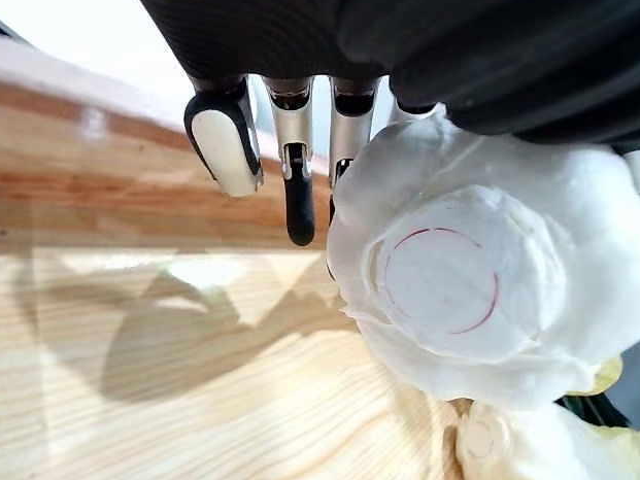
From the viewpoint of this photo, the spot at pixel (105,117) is 12.1 centimeters away.
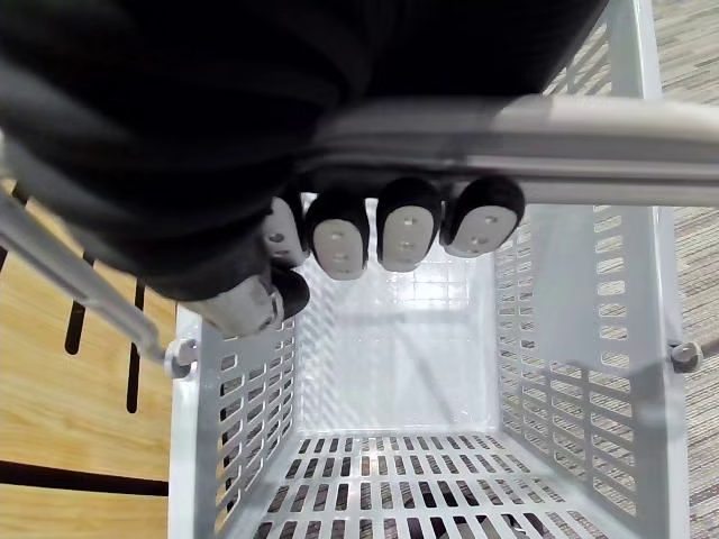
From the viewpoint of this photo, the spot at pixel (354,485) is 24.5 centimeters away.
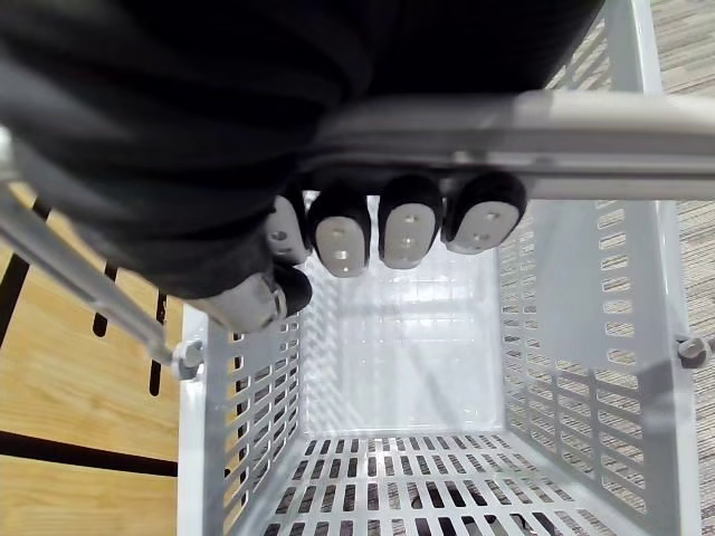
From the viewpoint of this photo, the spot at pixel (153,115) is 4.2 centimeters away.
